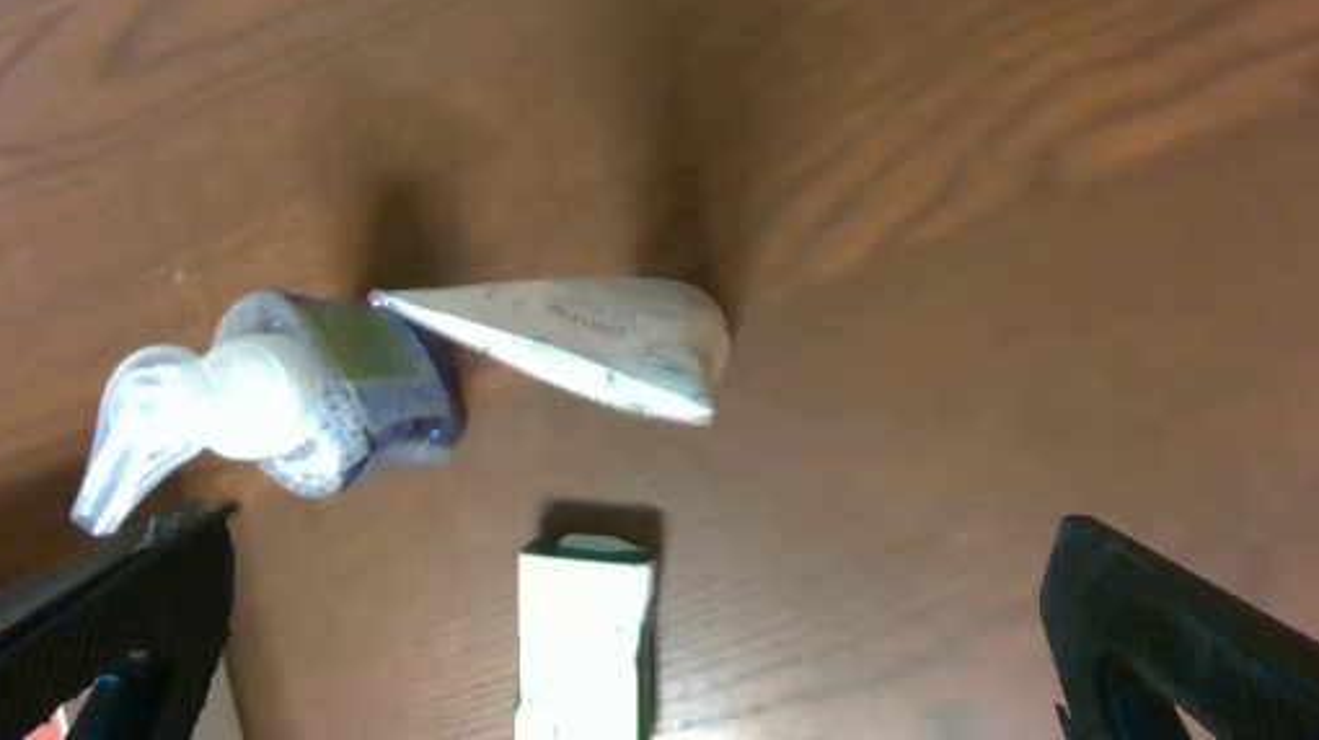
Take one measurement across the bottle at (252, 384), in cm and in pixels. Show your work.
Real span ≈ 6.8 cm
Endpoints: (238, 301), (269, 477)
Span in pixels = sqrt((269 - 238)^2 + (477 - 301)^2) = 179 px
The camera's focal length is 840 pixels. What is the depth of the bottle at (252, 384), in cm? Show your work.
Distance = focal length * real span / span in pixels = 840 * 6.8 / 179 = 31.9 cm
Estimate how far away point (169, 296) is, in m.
0.437
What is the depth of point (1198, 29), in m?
0.346
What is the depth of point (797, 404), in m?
0.366
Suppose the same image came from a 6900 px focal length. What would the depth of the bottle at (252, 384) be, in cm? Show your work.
Distance = focal length * real span / span in pixels = 6900 * 6.8 / 179 = 262.1 cm
